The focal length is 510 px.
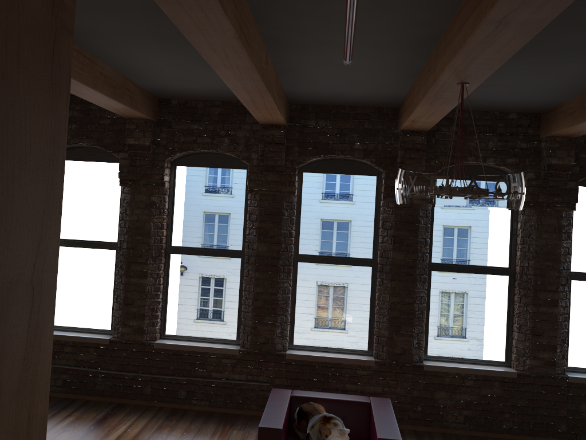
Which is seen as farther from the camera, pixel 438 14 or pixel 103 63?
pixel 103 63

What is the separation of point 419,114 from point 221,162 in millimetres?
2377

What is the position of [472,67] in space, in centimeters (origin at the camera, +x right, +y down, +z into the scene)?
(105, -75, 297)

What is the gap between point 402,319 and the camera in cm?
539

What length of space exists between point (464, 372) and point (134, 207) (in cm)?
398

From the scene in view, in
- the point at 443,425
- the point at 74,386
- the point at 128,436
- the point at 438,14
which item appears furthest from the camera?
the point at 74,386

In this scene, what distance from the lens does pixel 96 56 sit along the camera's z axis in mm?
4128

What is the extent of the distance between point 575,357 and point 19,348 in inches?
230

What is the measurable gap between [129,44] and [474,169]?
8.52 feet

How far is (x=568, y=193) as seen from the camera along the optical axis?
17.2 feet

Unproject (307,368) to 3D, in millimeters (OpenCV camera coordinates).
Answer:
(157, 1851, 5458)

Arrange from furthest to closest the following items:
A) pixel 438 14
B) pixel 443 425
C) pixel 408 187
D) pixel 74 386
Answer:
1. pixel 74 386
2. pixel 443 425
3. pixel 408 187
4. pixel 438 14

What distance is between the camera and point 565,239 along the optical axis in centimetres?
531

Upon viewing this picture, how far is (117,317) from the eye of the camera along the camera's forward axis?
5699mm

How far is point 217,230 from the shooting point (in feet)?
19.0

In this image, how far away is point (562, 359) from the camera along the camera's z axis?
17.4 ft

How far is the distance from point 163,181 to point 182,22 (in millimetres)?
3340

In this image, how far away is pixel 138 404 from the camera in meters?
5.57

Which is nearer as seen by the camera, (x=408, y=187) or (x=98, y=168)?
(x=408, y=187)

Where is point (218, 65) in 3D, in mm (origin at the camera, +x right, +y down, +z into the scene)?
(-470, -833, 3216)

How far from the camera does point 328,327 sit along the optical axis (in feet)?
18.4

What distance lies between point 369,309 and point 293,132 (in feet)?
6.92

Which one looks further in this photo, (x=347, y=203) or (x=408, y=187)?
(x=347, y=203)
